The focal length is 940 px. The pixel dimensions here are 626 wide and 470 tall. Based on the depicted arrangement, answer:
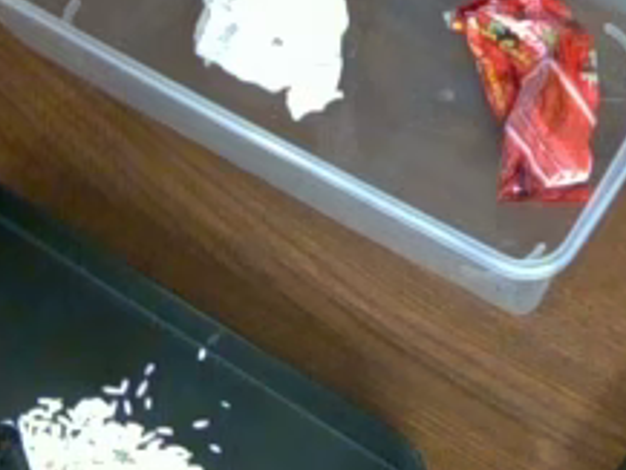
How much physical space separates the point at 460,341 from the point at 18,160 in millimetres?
226

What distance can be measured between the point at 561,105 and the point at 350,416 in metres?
0.157

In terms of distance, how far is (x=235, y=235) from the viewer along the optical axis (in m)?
0.440

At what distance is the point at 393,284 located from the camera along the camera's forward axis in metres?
0.419

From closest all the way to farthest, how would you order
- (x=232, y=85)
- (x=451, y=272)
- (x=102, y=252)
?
1. (x=451, y=272)
2. (x=102, y=252)
3. (x=232, y=85)

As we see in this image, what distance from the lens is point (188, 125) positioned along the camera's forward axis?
0.430 m

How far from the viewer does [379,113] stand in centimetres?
44.4

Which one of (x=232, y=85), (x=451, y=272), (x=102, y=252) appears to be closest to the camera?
(x=451, y=272)

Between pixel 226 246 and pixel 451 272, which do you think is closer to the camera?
pixel 451 272

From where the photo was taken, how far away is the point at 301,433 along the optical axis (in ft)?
1.309

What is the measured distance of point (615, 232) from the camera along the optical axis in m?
0.408

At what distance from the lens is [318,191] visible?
39.8 cm

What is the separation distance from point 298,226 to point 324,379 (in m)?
0.071

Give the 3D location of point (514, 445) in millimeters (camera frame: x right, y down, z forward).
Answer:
(83, 86, 385)

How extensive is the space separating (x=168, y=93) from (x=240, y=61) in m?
0.083

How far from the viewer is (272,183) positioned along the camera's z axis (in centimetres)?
44.0

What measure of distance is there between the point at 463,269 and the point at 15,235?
205mm

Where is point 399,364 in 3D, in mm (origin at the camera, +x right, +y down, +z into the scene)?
(38, 55, 406)

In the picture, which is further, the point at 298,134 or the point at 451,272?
the point at 298,134

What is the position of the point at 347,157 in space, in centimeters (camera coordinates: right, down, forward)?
(1.7, -3.6, 44.0)

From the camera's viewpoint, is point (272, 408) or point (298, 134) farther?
point (298, 134)

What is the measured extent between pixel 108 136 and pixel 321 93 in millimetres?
105

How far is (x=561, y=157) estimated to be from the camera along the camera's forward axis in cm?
39.3
